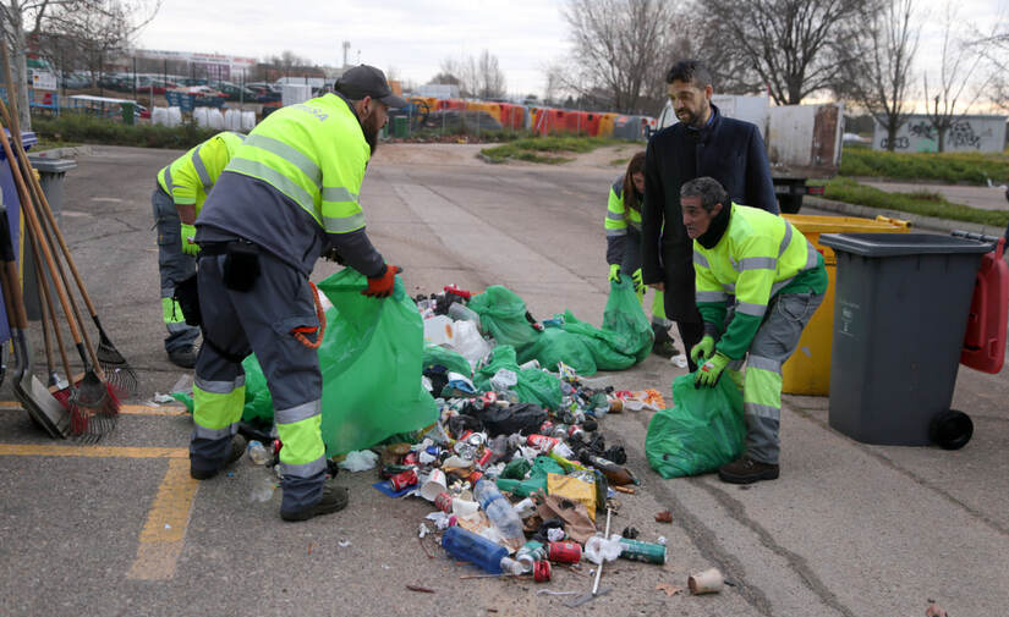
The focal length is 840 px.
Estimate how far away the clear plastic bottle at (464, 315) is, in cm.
590.2
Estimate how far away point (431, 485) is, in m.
3.604
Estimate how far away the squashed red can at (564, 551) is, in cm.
314.3
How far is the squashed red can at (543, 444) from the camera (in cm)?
414.5
